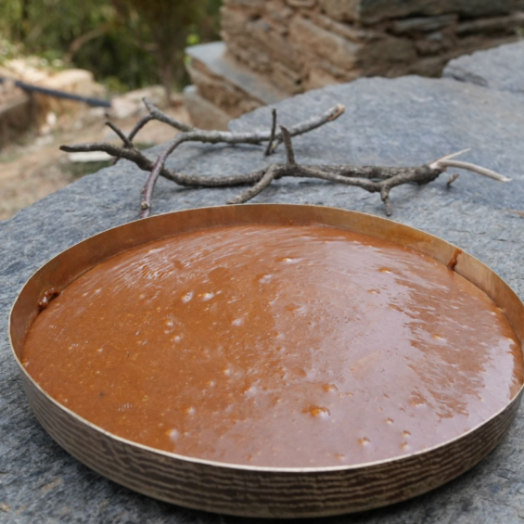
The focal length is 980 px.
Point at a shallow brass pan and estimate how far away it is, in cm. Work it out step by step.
Position in the image: (237, 478)
Endpoints: (13, 356), (515, 413)
Apparent size = √((515 − 13)² + (413 − 356)²) = 505 px
True size ≈ 25.1 cm
Distance = focal length × true size ÷ apparent size = 980 × 25.1 ÷ 505 = 48.7 cm
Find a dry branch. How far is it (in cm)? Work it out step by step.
Position in the image: (274, 171)
Endpoints: (61, 148), (509, 178)
Apparent size = √((509 − 61)² + (178 − 148)²) = 449 px
True size ≈ 35.2 cm
Distance = focal length × true size ÷ apparent size = 980 × 35.2 ÷ 449 = 76.8 cm
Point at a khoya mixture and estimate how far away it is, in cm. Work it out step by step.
Position in the image: (276, 348)
Endpoints: (30, 339), (519, 355)
Apparent size = √((519 − 30)² + (355 − 339)²) = 489 px
True size ≈ 27.2 cm
Distance = focal length × true size ÷ apparent size = 980 × 27.2 ÷ 489 = 54.5 cm
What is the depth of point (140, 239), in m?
0.653
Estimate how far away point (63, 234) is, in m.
0.714
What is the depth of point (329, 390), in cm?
51.6
